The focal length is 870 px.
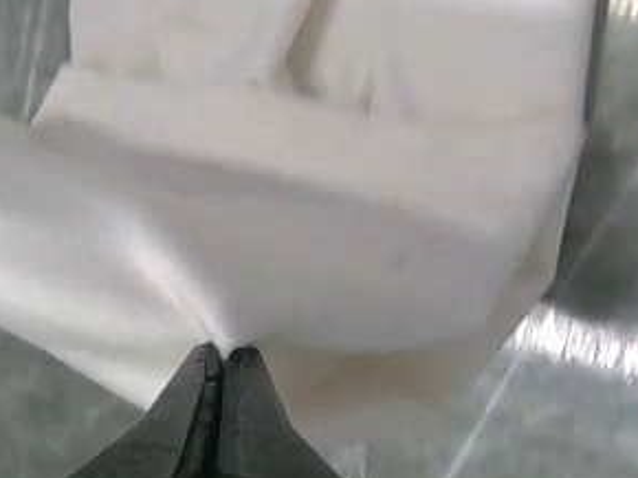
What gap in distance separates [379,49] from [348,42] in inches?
0.52

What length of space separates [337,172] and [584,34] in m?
0.09

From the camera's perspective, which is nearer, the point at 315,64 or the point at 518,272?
the point at 518,272

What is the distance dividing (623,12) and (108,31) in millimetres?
228

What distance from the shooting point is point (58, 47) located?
0.42 meters

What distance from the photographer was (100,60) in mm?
395

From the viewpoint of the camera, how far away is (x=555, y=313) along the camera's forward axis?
11.35 inches

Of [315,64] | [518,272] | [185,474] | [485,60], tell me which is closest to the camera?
[185,474]

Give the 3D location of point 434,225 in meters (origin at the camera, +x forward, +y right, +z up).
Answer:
(0.271, 0.035, 0.004)

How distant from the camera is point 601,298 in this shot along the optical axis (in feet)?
0.92

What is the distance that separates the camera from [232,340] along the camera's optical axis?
0.15 metres

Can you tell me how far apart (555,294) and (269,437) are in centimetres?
20.5

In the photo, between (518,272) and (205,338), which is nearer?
(205,338)

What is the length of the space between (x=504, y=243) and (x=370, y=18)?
103 millimetres

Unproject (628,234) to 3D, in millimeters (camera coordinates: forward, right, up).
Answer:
(272, 94, 1)

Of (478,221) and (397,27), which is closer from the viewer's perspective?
(478,221)

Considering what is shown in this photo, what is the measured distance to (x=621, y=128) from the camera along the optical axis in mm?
270

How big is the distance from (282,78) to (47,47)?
0.509ft

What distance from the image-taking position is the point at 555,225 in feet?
0.90

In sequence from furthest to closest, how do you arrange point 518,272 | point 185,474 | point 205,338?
1. point 518,272
2. point 205,338
3. point 185,474

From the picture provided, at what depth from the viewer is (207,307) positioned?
0.15 metres

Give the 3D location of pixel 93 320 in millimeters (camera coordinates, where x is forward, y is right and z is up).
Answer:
(165, -44, -16)

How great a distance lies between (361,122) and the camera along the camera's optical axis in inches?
12.15
